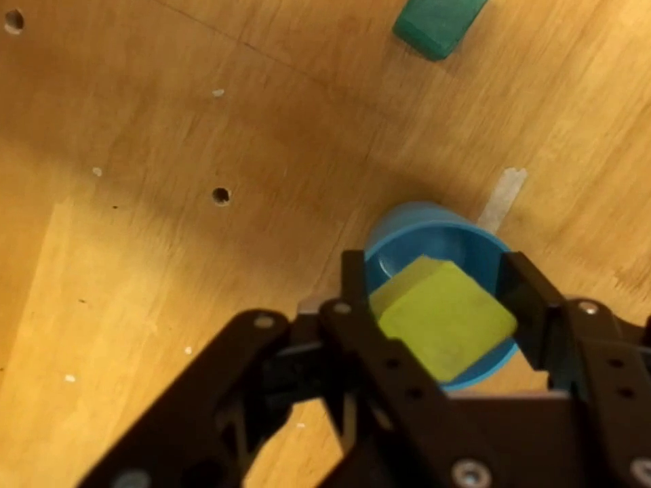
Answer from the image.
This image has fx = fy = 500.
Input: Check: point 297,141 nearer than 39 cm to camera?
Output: Yes
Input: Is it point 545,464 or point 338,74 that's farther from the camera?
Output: Point 338,74
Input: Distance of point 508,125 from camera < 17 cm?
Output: No
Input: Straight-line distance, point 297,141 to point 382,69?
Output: 6.4 cm
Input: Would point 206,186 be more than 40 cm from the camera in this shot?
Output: No
